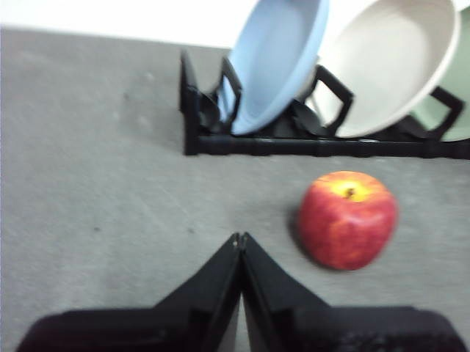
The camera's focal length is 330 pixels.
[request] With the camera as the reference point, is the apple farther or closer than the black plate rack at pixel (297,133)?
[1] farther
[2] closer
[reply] [2]
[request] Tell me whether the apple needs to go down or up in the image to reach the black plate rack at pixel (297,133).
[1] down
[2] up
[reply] [2]
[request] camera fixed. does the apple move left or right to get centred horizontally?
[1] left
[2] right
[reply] [1]
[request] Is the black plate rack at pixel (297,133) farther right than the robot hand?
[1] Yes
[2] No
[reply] [1]
